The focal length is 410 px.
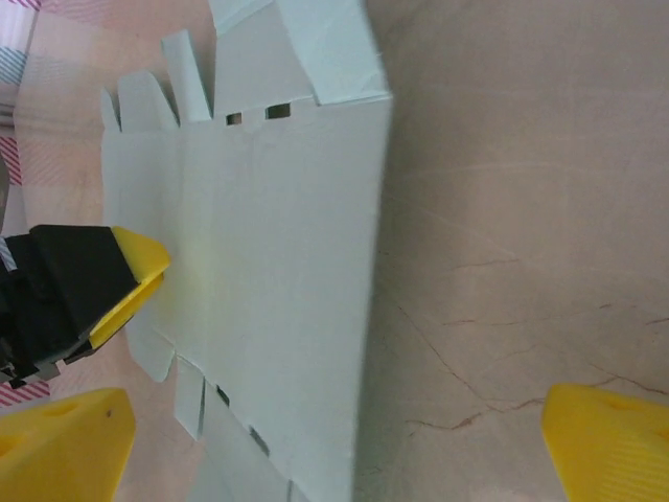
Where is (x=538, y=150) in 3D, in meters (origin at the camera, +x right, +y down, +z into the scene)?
(0.055, -0.027, 0.108)

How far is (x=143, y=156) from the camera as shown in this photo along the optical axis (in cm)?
28.7

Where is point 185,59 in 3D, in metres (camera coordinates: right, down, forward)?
(-0.077, -0.103, 0.218)

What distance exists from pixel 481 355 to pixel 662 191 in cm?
6.2

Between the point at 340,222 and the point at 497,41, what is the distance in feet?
0.236

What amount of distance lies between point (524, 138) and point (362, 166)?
0.160ft

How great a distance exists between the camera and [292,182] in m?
0.162

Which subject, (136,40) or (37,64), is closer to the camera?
(136,40)

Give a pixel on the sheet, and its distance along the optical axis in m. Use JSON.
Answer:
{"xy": [272, 261], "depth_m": 0.178}

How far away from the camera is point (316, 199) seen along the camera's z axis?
15.2 cm

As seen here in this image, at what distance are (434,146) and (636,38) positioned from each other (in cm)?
5.4

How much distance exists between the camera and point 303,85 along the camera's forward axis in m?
0.151

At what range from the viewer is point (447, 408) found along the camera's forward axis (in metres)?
0.132

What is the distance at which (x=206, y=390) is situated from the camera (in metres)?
0.242

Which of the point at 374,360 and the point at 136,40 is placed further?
the point at 136,40

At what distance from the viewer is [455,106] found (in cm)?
12.4

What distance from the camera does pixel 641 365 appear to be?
9.5 cm
